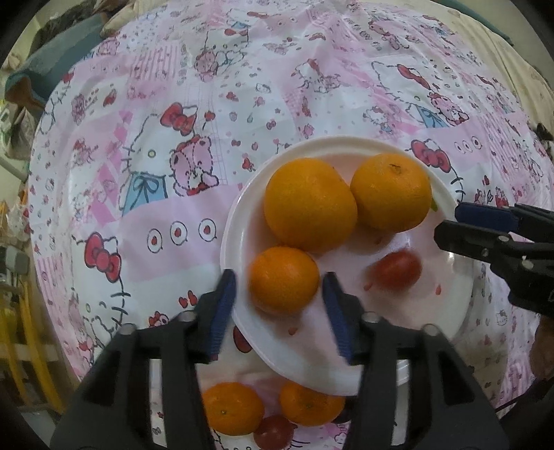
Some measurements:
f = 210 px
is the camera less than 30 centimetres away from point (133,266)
Yes.
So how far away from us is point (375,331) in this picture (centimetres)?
It's about 6.6 centimetres away.
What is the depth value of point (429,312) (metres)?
I'd estimate 0.125 metres.
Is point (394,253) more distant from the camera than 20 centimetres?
No.
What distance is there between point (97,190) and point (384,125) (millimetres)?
Straight line: 298 millimetres.
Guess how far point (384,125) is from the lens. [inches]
7.3 inches.
